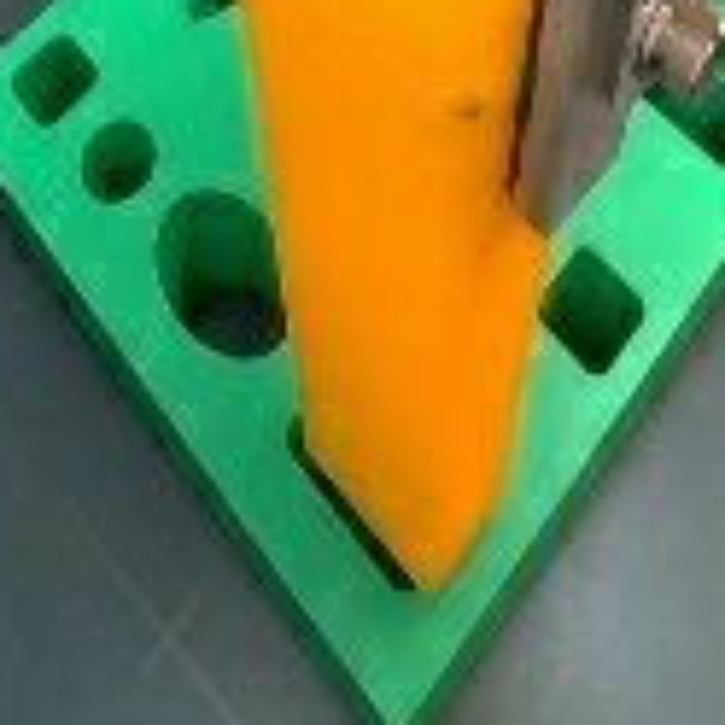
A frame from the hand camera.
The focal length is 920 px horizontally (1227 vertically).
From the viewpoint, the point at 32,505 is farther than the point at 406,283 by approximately 0.17 metres.
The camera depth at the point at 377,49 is 0.12 metres.
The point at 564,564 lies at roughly 0.31 metres from the camera.
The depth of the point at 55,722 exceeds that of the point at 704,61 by 0.20 metres.
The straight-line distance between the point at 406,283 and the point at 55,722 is 0.21 metres.
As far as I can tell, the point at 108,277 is 0.30 metres from the camera.
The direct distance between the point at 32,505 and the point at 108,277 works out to 0.07 metres.
